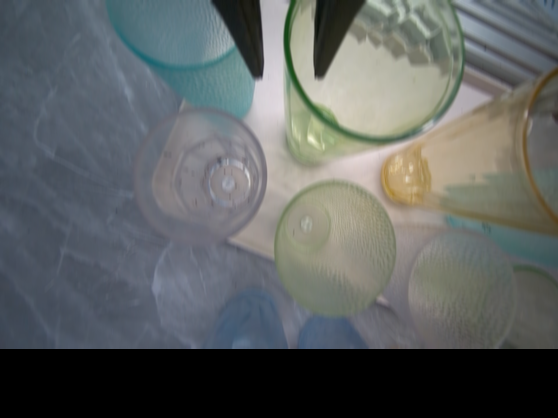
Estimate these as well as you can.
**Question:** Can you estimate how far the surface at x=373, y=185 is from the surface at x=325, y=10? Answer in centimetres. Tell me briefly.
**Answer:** I get 19.3 cm.

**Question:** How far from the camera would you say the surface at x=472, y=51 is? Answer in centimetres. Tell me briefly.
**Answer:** It's about 25.4 cm away.

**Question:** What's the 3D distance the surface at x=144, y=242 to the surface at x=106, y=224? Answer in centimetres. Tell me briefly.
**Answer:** Looks like 4.4 cm.

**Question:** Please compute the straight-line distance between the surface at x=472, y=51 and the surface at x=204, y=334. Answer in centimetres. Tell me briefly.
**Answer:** Just about 45.4 cm.

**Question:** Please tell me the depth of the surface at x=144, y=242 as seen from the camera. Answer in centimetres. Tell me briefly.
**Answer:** Roughly 20.8 cm from the viewpoint.

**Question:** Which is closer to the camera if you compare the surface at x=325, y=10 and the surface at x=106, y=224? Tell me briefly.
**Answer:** Looks like the surface at x=325, y=10.

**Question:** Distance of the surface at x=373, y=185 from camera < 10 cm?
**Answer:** No

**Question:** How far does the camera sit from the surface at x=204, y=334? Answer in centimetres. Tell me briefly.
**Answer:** It's 20.7 cm away.

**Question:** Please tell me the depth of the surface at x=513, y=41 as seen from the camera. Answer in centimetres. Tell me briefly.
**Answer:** Maybe 25.7 cm.

